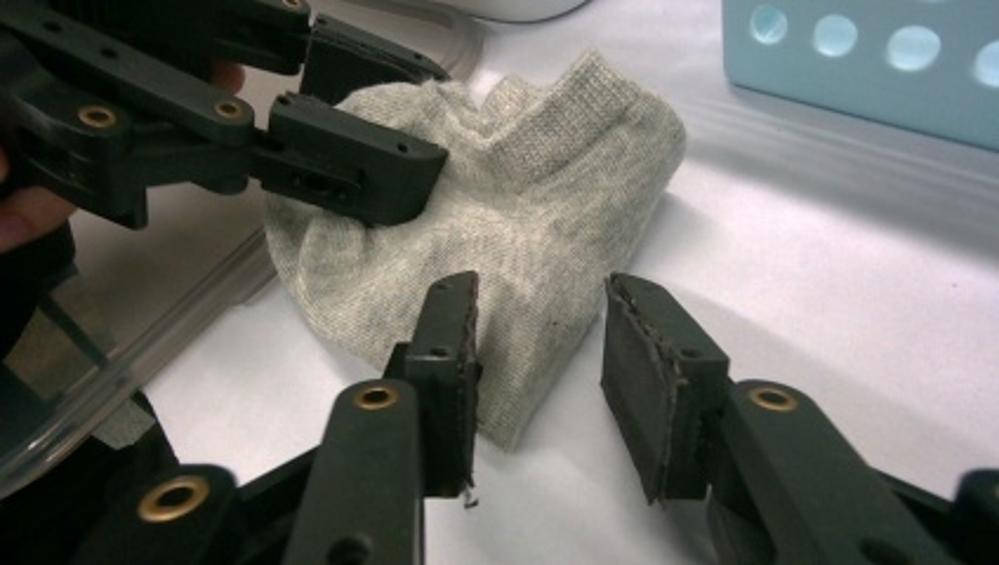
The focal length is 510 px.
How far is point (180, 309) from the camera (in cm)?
15.7
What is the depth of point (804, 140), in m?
0.126
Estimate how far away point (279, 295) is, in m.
0.156
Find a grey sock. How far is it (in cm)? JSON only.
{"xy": [566, 149], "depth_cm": 9.9}
